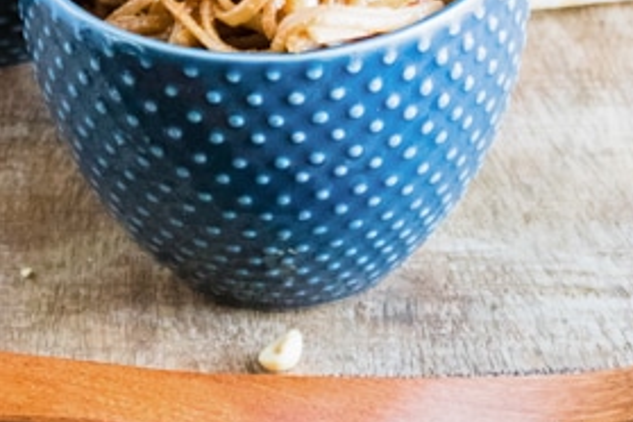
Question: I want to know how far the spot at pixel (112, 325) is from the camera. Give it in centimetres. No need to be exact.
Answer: 81 cm from the camera.

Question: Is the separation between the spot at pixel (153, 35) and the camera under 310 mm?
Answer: No

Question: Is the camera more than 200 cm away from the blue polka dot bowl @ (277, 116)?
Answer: No

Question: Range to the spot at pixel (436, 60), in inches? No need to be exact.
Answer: The camera is 30 in from the spot at pixel (436, 60).

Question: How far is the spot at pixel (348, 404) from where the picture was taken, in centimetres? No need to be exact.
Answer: About 75 cm from the camera.

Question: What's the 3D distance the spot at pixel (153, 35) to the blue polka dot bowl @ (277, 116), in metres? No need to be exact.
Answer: Approximately 0.04 m.

